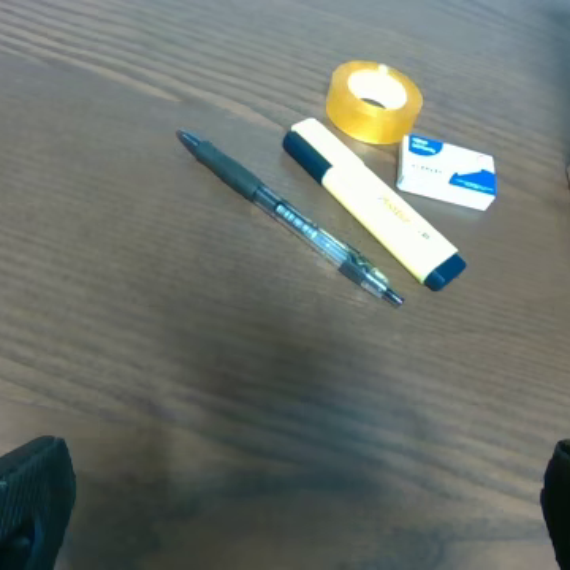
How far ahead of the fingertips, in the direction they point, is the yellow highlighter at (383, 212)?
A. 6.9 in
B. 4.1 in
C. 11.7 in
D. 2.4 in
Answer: A.
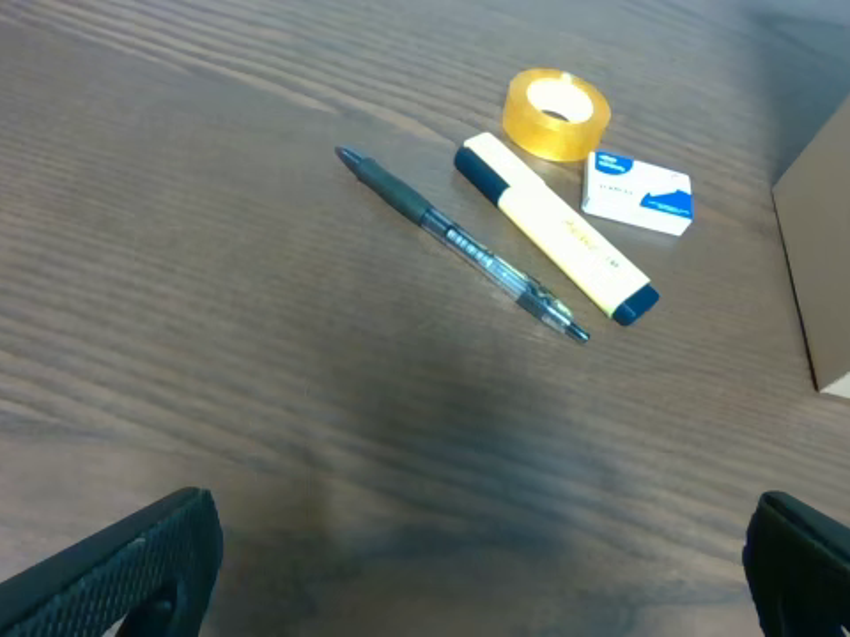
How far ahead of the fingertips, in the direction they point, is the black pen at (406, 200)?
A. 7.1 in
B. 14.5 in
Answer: A.
